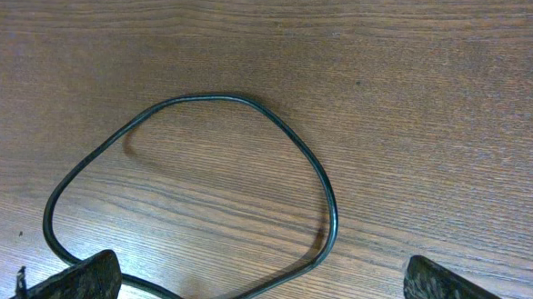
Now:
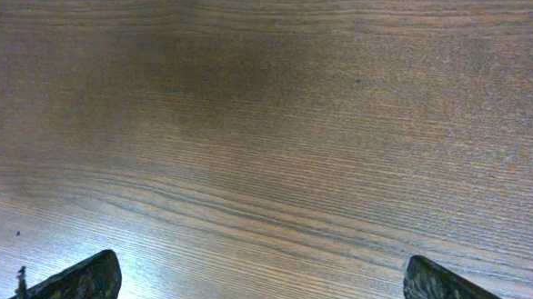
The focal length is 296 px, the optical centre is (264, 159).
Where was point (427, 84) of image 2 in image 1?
[426, 87]
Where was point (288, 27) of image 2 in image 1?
[289, 30]
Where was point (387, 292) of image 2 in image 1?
[387, 292]
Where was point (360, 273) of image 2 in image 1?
[360, 273]
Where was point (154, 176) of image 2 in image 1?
[156, 177]
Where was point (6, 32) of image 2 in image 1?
[10, 34]
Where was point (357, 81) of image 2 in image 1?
[358, 83]
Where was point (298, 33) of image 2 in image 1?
[299, 35]
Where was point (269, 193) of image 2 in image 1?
[270, 193]
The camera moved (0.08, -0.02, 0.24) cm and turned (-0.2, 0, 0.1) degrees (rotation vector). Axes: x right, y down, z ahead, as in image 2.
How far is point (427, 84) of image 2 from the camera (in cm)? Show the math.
In image 1: (426, 87)
Lens distortion: small
With the camera's turn undone = (426, 87) rotated by (0.2, 0, -0.1) degrees = (426, 86)
Shift in y = 86 - 84 = 2 px, too small to triangulate
Depth ≈ 20.8 cm
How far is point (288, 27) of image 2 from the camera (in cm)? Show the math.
In image 1: (289, 30)
Lens distortion: small
With the camera's turn undone = (289, 30) rotated by (0.2, 0, -0.1) degrees = (289, 29)
Shift in y = 29 - 27 = 2 px, too small to triangulate
Depth ≈ 23.8 cm
